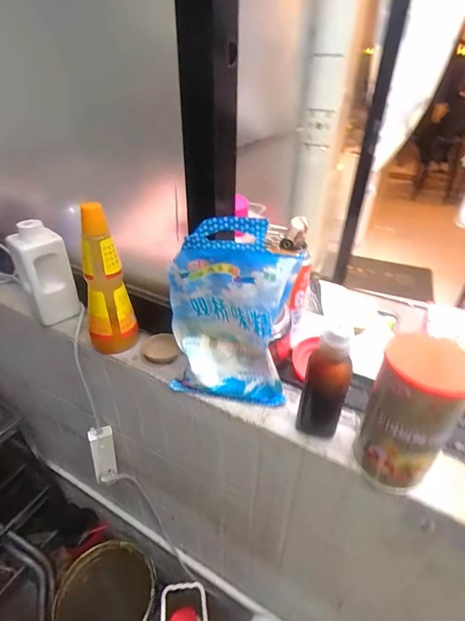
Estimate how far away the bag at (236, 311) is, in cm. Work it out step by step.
Endpoints: (239, 217), (239, 401)
True span ≈ 27.5 cm
Apparent span = 401 - 217 = 184 px
Focal length ≈ 350 px
Distance from the camera = focal length × true span / apparent span = 350 × 27.5 / 184 = 52.3 cm
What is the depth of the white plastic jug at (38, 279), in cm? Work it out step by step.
Endpoints: (26, 220), (63, 321)
True span ≈ 22.1 cm
Apparent span = √((63 - 26)² + (321 - 220)²) = 108 px
Distance from the camera = focal length × true span / apparent span = 350 × 22.1 / 108 = 71.6 cm
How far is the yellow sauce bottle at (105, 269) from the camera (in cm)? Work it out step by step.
Endpoints: (97, 202), (116, 353)
True span ≈ 27.4 cm
Apparent span = √((116 - 97)² + (353 - 202)²) = 152 px
Distance from the camera = focal length × true span / apparent span = 350 × 27.4 / 152 = 63.1 cm
